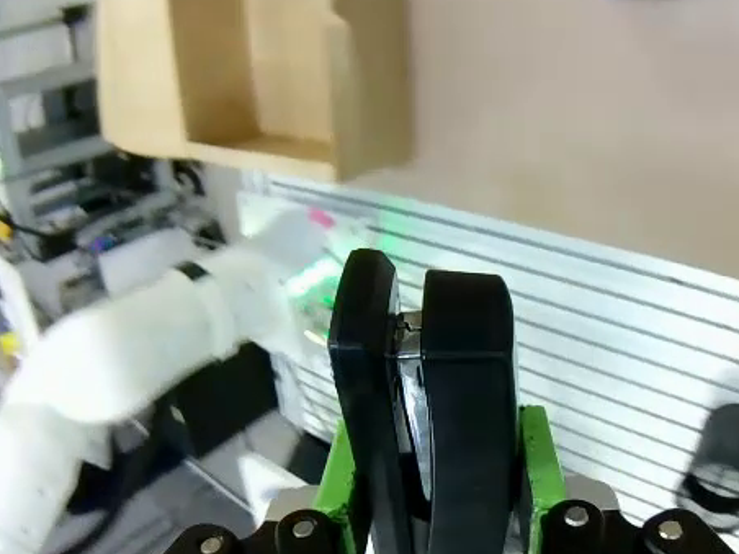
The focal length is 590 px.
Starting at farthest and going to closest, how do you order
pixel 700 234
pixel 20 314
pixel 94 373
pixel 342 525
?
1. pixel 20 314
2. pixel 94 373
3. pixel 700 234
4. pixel 342 525

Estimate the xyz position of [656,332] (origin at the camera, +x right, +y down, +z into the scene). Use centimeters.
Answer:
(26.9, 5.1, 51.5)

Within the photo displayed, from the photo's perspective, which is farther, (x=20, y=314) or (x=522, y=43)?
(x=20, y=314)

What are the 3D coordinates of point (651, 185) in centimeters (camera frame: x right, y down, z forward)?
(17.4, -5.8, 33.9)

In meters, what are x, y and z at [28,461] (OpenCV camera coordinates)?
(-0.328, 0.171, 0.487)

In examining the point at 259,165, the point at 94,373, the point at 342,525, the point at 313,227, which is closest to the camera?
the point at 342,525

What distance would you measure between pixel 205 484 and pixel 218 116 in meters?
3.445

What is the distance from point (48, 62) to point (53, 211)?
3.381 ft

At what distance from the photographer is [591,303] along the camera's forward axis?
0.552 m

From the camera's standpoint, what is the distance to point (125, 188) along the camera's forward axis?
7.378 ft

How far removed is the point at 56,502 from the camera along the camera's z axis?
49.7 centimetres

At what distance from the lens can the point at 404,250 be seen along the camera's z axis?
694 millimetres

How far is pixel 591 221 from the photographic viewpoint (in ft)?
1.238

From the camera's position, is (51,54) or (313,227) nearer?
(313,227)

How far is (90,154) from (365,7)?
1.921m

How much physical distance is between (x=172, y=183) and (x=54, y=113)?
89.1 cm

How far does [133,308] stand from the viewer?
0.584m

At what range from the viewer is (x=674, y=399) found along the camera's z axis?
52.2cm

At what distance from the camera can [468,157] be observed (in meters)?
0.422

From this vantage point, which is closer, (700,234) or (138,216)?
(700,234)

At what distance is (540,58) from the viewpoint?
35.5 cm

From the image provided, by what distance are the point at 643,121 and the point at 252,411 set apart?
2086mm

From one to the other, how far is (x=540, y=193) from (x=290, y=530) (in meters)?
0.338
